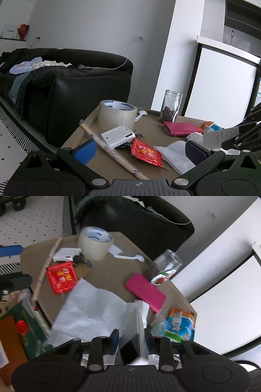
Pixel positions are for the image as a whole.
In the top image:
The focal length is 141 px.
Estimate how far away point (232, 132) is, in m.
0.223
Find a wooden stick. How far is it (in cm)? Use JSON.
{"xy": [112, 151], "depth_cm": 21.5}
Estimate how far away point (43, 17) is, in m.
2.133
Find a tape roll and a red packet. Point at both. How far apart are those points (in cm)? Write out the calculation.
Tape roll: at (117, 115), depth: about 29.6 cm
Red packet: at (146, 152), depth: about 23.0 cm
Gap across the image: about 8.3 cm
Depth gap = 29.6 - 23.0 = 6.6 cm
Straight-line distance = sqrt(gap across the image^2 + depth gap^2) = sqrt(8.3^2 + 6.6^2) = 10.6 cm
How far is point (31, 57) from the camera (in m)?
1.495
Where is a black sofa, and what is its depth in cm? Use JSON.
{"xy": [71, 86], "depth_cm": 71.4}
